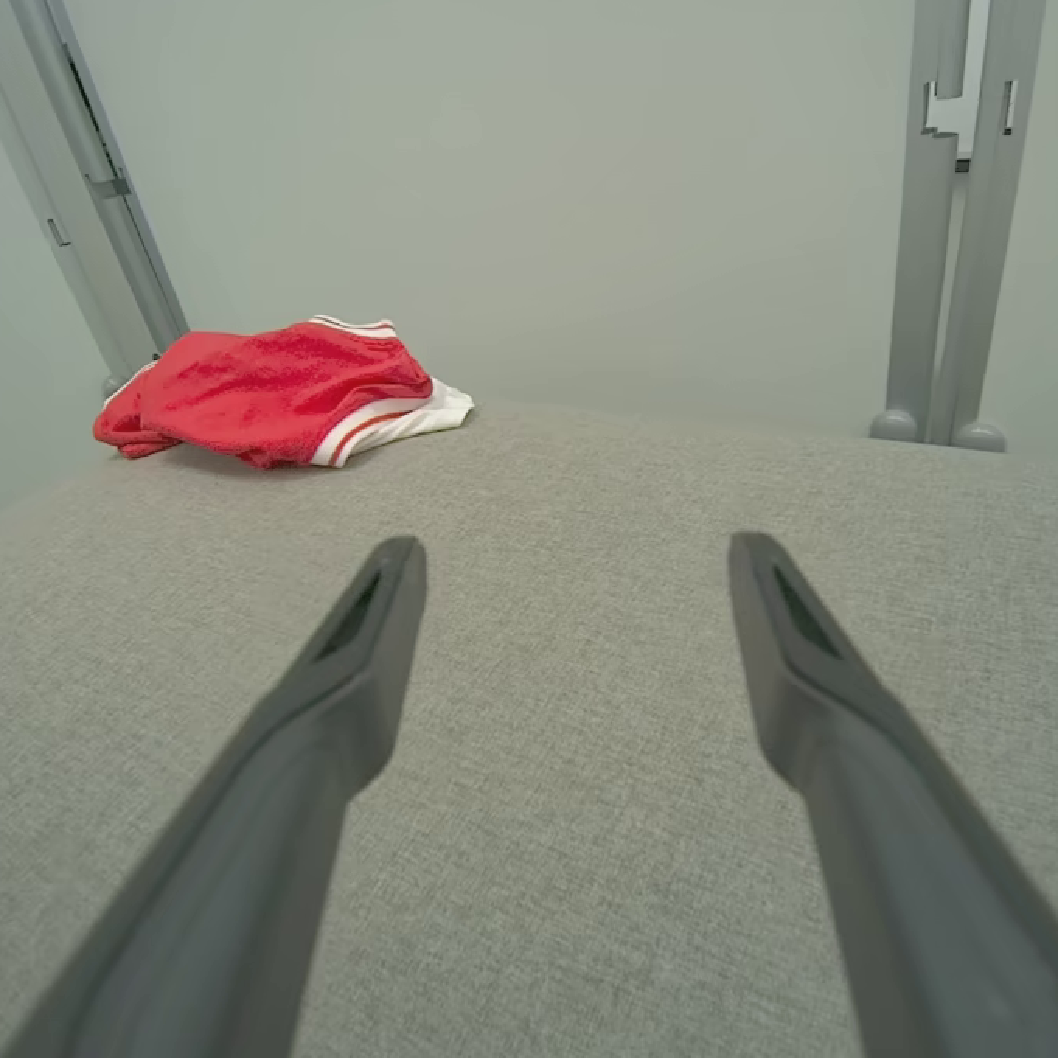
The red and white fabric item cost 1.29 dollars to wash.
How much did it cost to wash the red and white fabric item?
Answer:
1.29 dollars
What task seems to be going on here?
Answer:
A gripper seems to be getting ready to pick up or handle a piece of clothing.
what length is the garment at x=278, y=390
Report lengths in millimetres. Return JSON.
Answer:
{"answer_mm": 253}
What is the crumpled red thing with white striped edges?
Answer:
It is a piece of clothing made of red and white fabric.
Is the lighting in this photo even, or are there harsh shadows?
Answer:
The lighting is soft and even, with no harsh shadows.
